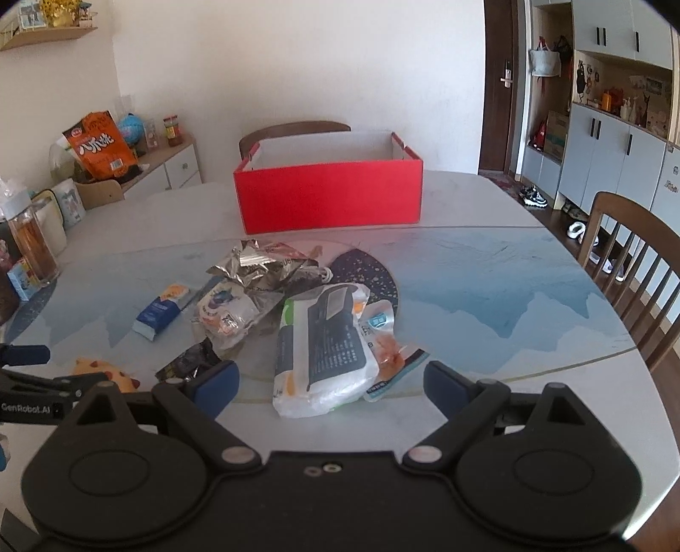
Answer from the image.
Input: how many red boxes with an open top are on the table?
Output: just one
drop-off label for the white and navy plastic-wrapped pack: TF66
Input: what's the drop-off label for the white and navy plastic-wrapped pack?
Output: it's labelled TF66.
Input: What depth does the camera see the spot at x=142, y=110 at? I need it in m. Answer in JSON.
Output: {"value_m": 1.07}
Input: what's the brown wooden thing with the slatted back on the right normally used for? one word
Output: sitting
Input: Say the depth of the tissue pack at x=323, y=340. I need it in m. Answer in JSON.
Output: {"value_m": 0.24}
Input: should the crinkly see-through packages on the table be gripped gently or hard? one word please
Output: gently
